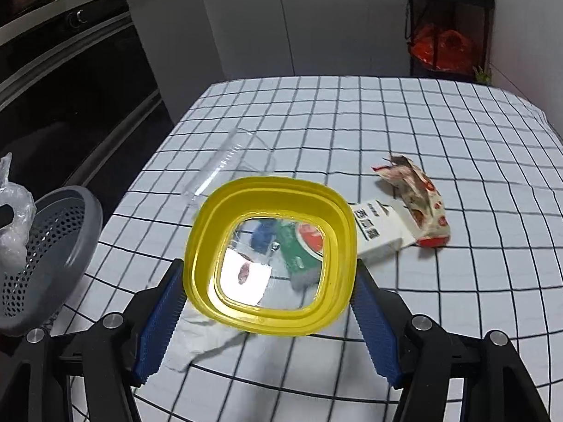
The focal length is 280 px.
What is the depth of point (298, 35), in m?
1.080
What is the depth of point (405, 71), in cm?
105.2
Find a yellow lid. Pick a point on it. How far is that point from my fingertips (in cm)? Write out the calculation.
Where the fingertips would meet: at (269, 277), depth ≈ 12.9 cm
Yellow lid: at (220, 266), depth ≈ 12.2 cm
Forward = object depth − fingertip depth = 12.2 − 12.9 = -0.7 cm
Right of the fingertips ≈ -2.2 cm
Down from the fingertips ≈ -0.7 cm
Straight-line distance = √(forward² + right² + down²) = √((-0.7)² + (-2.2)² + (-0.7)²) = 2.4 cm
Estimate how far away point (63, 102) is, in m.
0.518
